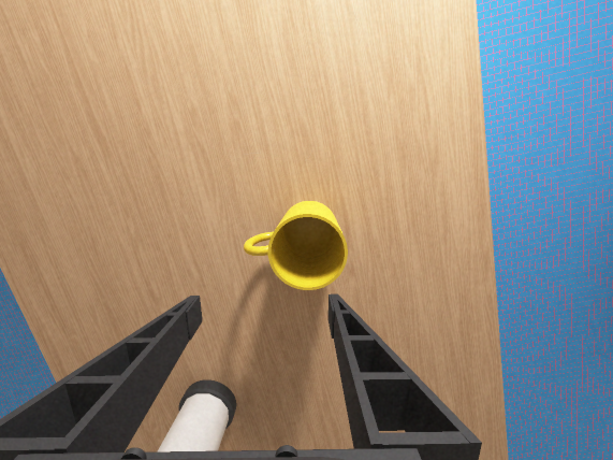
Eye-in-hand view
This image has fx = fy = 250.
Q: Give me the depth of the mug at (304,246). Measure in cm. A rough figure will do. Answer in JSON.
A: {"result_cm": 36}
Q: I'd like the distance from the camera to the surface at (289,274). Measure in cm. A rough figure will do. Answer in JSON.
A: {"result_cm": 27}
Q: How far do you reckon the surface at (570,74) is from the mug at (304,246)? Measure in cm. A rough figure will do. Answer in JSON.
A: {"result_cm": 112}
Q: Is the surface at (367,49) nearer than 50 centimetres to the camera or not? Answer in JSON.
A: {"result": true}
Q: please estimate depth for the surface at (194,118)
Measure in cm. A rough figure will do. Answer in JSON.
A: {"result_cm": 33}
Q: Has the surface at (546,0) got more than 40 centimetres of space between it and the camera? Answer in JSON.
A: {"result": true}
